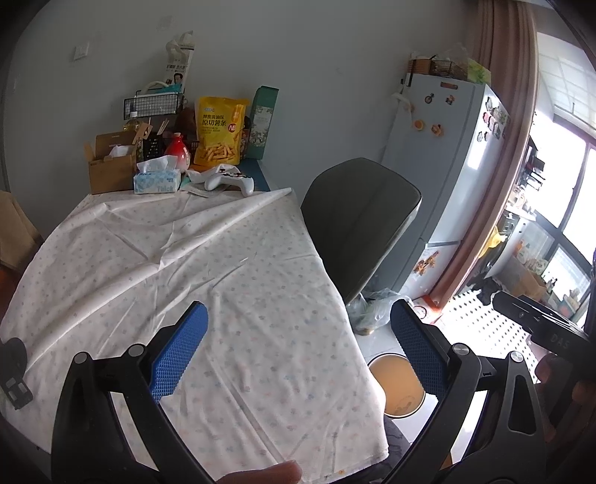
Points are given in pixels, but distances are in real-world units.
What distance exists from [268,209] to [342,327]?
38.4 cm

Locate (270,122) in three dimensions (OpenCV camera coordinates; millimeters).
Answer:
(-130, -560, 998)

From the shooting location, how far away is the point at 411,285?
3.939ft

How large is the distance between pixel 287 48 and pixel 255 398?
1222 mm

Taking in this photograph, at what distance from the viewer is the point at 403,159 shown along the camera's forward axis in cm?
110.6

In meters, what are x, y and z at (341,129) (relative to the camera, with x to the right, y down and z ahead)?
(0.233, -0.583, 1.109)

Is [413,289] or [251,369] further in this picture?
[413,289]

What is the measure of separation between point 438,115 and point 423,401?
1.20 metres

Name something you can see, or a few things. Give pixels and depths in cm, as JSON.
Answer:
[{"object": "game controller", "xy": [231, 178], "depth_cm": 64.9}, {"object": "yellow snack bag", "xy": [220, 130], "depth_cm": 76.7}, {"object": "tissue box", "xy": [158, 178], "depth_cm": 54.6}, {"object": "cardboard box", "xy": [111, 164], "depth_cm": 48.3}, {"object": "white patterned tablecloth", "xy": [186, 268], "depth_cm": 37.8}]

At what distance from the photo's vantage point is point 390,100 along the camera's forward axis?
3.453 ft

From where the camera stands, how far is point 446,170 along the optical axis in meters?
0.87

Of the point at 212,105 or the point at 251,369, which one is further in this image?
the point at 212,105

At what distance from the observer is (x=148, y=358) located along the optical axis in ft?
0.21

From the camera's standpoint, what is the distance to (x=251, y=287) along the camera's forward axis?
38.2cm

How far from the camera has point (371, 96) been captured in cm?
102.4

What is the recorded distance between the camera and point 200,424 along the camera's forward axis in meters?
0.18

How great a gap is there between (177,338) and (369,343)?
4.177ft
